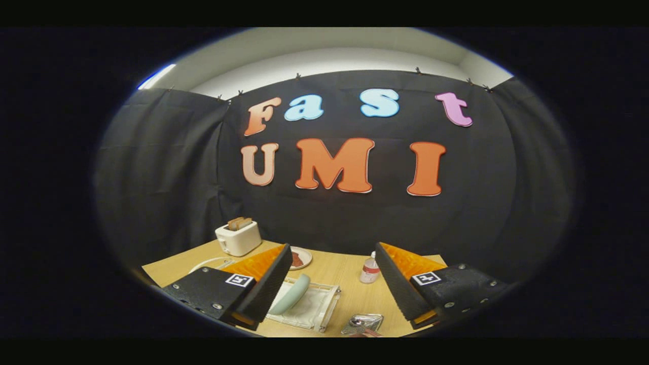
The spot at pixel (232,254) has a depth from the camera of 22.4 inches.
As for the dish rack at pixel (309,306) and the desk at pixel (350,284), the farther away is the desk.
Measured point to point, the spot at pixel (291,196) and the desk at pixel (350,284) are 21.6 inches apart.
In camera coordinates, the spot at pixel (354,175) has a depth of 28.4 inches.
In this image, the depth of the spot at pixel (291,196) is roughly 32.8 inches.
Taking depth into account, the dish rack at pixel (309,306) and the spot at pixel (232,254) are 16.2 inches apart.
